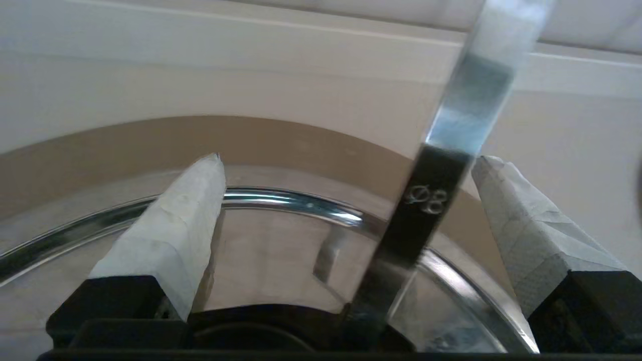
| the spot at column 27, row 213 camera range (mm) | 123 |
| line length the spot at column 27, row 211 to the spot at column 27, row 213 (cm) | 0.1 |
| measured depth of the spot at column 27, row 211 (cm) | 12.3 |
